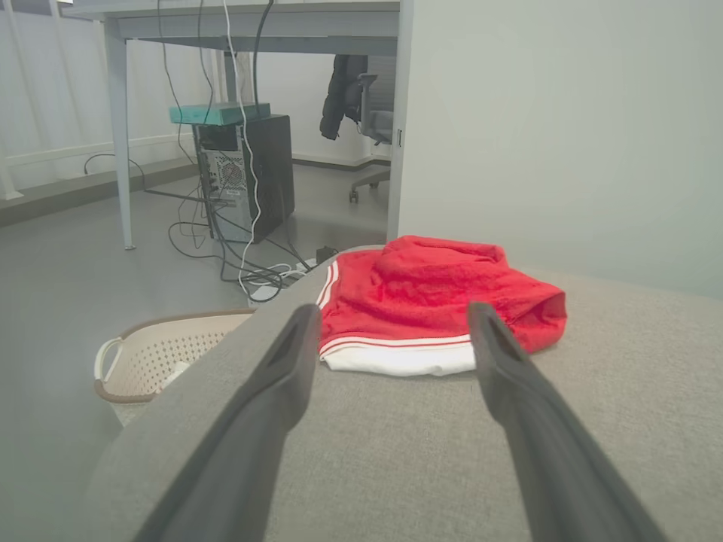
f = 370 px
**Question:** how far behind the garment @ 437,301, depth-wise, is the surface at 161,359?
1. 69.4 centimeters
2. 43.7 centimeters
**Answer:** 2.

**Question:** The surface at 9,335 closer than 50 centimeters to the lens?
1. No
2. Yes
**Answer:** 1.

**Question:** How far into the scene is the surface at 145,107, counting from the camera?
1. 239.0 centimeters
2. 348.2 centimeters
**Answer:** 1.

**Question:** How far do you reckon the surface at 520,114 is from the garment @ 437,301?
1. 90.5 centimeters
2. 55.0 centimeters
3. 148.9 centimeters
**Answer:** 2.

